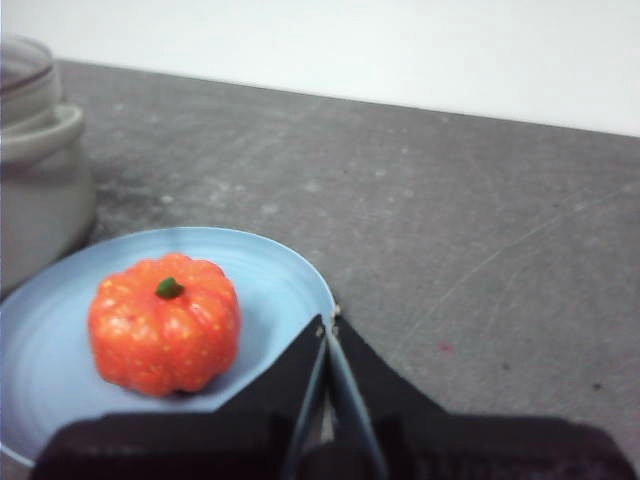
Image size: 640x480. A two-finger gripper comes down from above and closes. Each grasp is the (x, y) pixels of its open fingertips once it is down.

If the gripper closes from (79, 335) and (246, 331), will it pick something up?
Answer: Yes

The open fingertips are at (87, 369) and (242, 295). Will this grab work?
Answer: Yes

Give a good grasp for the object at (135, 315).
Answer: [[78, 343], [247, 303]]

